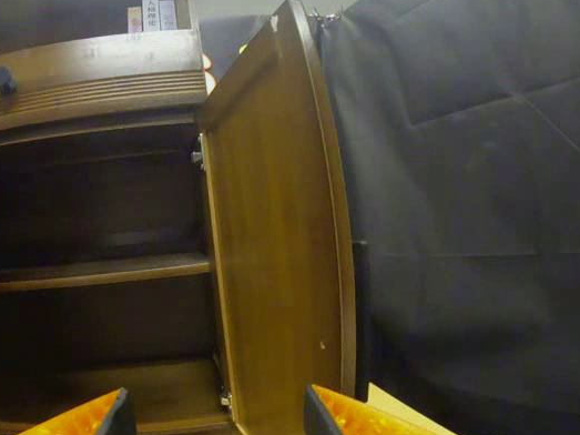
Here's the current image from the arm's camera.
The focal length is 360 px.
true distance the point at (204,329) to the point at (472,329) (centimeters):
62.6
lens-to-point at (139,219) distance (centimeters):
68.9
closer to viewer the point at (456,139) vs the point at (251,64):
point at (251,64)
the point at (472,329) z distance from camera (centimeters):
72.1
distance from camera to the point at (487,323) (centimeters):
69.0
